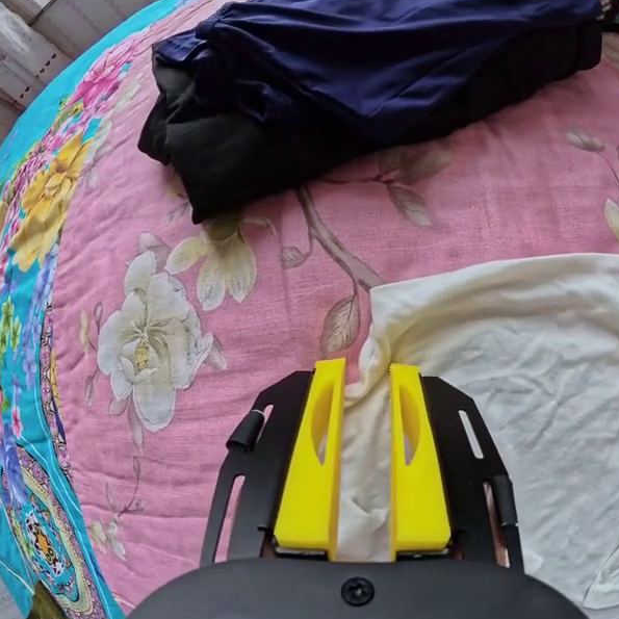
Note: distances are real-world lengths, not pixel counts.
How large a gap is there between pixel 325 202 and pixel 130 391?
249mm

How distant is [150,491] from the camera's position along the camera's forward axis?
240mm

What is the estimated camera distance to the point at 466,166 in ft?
0.699

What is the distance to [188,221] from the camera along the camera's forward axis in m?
0.264

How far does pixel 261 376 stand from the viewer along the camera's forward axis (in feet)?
0.728

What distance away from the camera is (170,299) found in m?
0.255

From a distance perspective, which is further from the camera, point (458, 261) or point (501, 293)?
point (458, 261)

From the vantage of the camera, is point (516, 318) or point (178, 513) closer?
point (516, 318)

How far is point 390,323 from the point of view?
195mm

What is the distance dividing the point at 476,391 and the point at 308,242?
0.561ft

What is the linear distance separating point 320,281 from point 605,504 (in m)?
0.323

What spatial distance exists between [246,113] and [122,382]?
0.863ft

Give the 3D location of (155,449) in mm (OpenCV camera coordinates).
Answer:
(-153, 124, 241)

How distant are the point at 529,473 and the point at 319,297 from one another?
0.719ft

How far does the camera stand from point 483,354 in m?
0.185

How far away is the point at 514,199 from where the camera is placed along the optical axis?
19.7 cm

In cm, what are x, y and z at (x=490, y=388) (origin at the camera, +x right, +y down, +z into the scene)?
(13.1, 5.5, 18.0)

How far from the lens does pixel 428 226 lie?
21.1 cm

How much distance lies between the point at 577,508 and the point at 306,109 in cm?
39.5

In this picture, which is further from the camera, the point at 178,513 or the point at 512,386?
the point at 178,513

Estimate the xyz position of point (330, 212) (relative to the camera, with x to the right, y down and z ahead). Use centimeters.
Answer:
(1.4, -7.7, 22.9)
